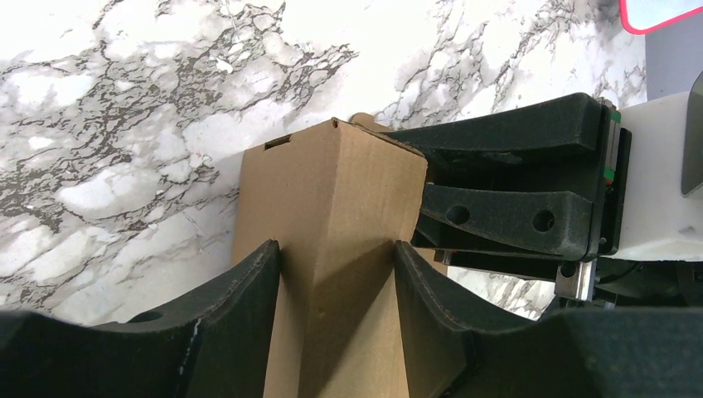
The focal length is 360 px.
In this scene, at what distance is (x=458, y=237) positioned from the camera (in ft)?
0.573

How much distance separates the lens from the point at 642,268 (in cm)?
17.7

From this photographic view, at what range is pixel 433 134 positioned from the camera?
16.1cm

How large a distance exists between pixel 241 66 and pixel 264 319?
14.4 centimetres

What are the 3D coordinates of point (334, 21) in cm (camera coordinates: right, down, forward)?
(-1.3, -11.6, 22.7)

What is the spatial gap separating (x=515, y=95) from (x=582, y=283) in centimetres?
27.9

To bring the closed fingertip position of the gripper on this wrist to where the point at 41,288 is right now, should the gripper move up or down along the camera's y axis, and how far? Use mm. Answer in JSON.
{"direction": "down", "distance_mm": 19}

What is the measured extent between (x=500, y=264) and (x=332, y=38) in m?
0.168

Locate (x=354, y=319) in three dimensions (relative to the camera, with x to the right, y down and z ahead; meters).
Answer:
(0.000, 0.045, 0.140)

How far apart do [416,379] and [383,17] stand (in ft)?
0.770

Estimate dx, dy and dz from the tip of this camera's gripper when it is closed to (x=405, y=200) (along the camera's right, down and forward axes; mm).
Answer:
(28, -20, 1)

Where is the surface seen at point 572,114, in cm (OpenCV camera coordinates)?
(7.8, -3.2, 12.8)

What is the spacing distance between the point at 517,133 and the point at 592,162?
2.8 cm

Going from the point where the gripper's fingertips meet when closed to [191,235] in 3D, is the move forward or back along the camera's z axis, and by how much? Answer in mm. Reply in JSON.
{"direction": "forward", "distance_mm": 42}

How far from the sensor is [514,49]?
34.9 cm

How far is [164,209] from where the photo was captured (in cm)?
18.2

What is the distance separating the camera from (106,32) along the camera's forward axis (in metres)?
0.159

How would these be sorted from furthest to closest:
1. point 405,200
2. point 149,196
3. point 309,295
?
point 149,196
point 405,200
point 309,295

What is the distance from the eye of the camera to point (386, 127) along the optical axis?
0.263m

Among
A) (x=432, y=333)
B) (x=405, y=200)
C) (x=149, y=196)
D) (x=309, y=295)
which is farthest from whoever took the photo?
(x=149, y=196)

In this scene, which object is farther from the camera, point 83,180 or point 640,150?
point 83,180

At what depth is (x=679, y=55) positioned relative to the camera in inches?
21.84

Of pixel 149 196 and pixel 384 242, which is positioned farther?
pixel 149 196

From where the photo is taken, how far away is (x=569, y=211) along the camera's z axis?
12.1 centimetres

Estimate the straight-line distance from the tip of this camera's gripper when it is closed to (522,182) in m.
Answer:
0.084

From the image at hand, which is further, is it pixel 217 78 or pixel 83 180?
pixel 217 78

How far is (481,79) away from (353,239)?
253 millimetres
